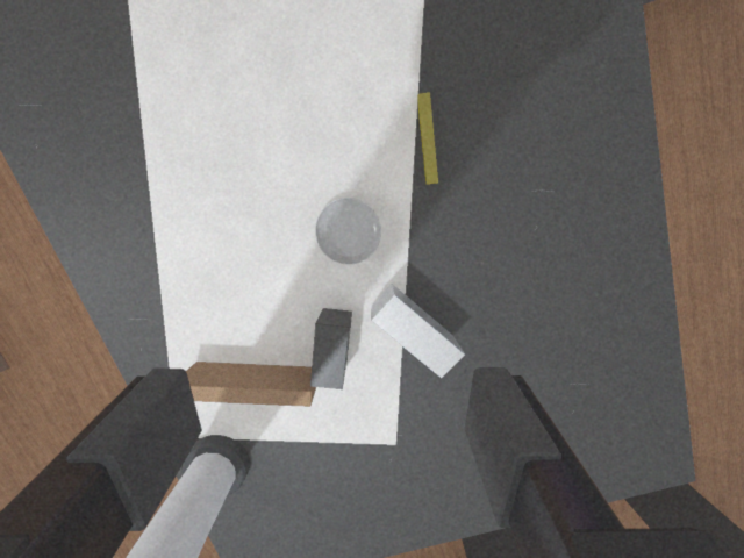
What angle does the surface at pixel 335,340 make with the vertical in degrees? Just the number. 90
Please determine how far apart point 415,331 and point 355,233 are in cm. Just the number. 14
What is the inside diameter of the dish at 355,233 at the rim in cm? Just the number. 8
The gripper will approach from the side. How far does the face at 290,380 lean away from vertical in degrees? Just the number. 0
